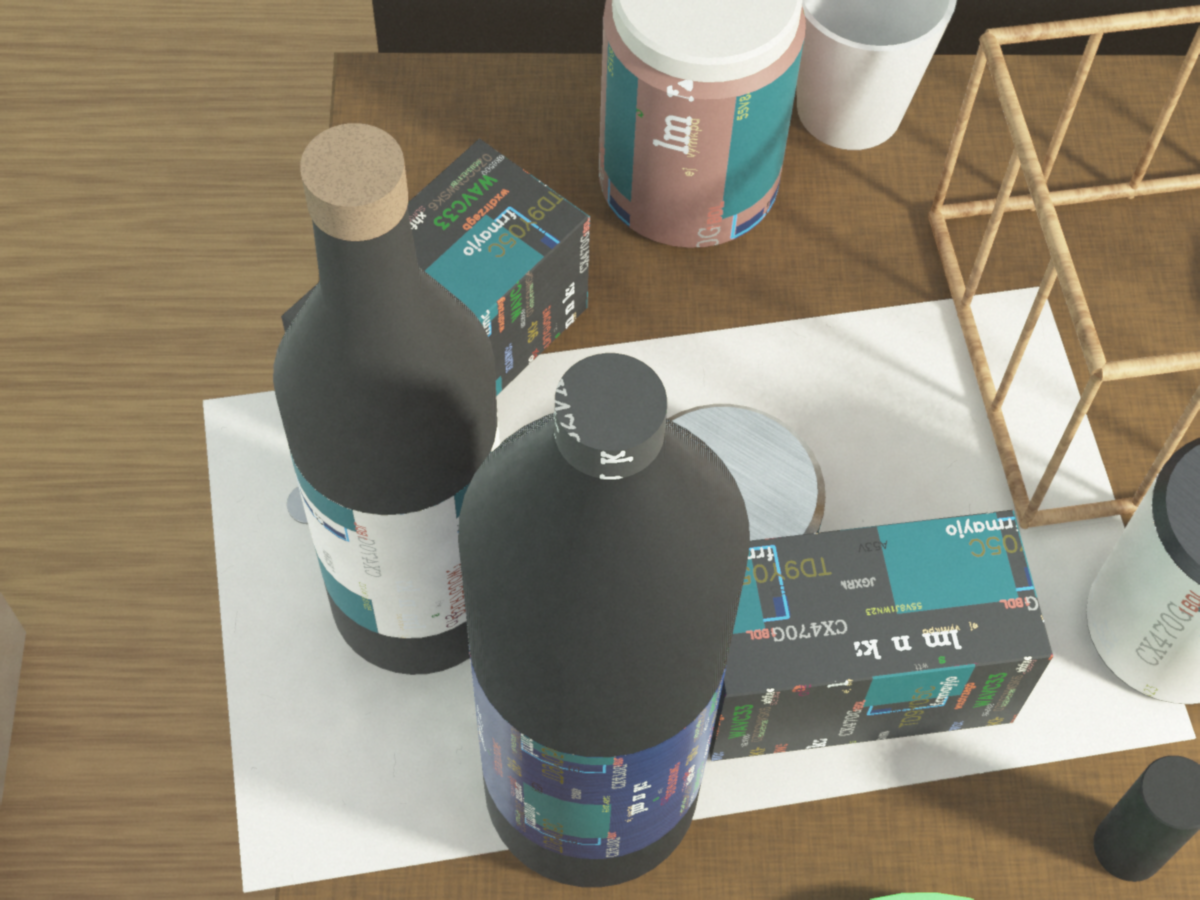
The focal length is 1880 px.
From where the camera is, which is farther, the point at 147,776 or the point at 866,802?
the point at 147,776

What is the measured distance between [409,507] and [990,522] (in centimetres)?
24.0

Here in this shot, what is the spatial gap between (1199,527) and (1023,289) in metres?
0.212

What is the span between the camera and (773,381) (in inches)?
33.97

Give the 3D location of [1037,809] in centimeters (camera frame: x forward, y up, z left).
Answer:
(76.9, -14.7, -17.9)

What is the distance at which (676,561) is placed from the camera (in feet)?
1.746

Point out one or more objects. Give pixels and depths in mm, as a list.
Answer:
- bottle (383,410): 613 mm

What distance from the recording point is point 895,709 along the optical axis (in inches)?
29.49

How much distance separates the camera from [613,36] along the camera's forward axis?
0.808 m

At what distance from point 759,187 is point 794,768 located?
0.270 m

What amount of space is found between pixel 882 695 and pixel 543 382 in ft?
0.739

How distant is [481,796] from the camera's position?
766mm

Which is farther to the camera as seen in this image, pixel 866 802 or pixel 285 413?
pixel 866 802

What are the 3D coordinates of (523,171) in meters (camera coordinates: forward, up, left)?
(0.825, 0.122, 0.034)

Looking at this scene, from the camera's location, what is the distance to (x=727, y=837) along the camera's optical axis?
761 millimetres

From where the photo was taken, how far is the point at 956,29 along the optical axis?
1287 millimetres

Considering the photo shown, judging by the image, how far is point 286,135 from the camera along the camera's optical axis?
6.189ft
